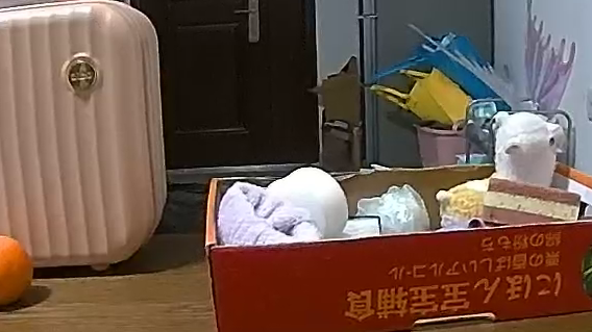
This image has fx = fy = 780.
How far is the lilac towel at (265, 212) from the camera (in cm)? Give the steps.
Real span ≈ 6.1 cm
Edge pixels: (218, 215), (305, 211)
Apparent span = √((305 - 218)² + (215 - 211)²) = 87 px
Distance = focal length × real span / apparent span = 780 × 6.1 / 87 = 54.7 cm
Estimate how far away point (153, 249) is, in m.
0.732
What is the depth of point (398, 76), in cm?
305.3
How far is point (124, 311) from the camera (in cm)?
57.5
